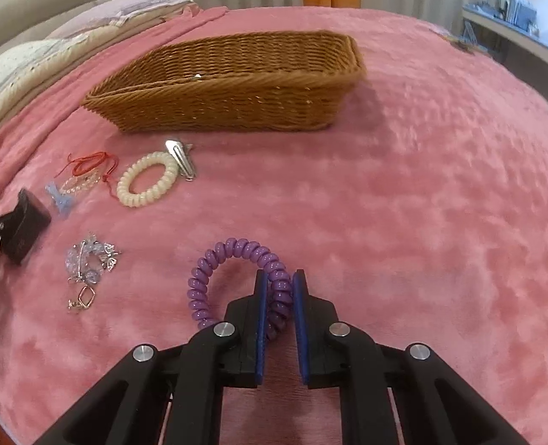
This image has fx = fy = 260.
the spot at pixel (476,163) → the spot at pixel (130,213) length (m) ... 0.296
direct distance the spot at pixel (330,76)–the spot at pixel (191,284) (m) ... 0.156
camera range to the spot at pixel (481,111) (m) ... 0.247
